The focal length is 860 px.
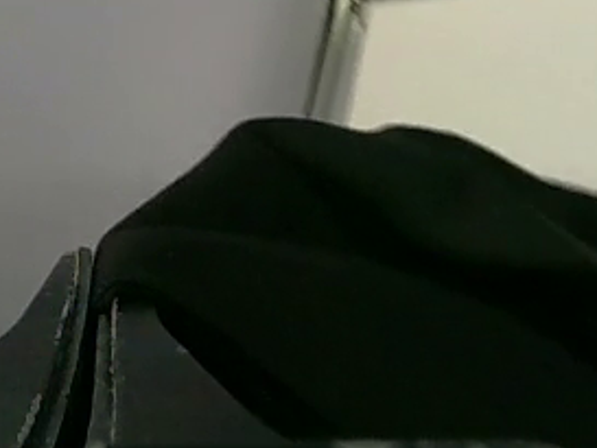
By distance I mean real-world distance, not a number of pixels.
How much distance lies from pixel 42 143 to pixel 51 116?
1.6cm

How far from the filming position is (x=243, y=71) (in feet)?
2.029

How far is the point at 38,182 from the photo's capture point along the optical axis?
0.425 metres

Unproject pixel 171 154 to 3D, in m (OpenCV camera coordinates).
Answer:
(-0.080, -0.044, 0.536)

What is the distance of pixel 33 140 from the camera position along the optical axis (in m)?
0.423

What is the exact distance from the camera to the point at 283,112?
67.2cm

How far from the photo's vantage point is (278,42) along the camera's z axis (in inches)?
26.32

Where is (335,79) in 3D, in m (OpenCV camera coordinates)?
(0.027, -0.110, 0.664)

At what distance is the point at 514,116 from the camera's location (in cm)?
58.4

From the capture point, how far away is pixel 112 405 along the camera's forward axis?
8.1 centimetres

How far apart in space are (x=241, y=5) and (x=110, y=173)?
197 mm

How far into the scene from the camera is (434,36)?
0.641m

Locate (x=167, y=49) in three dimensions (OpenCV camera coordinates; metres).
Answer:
(-0.082, -0.109, 0.529)

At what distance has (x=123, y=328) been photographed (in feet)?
0.343

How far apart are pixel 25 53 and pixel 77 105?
1.86 inches
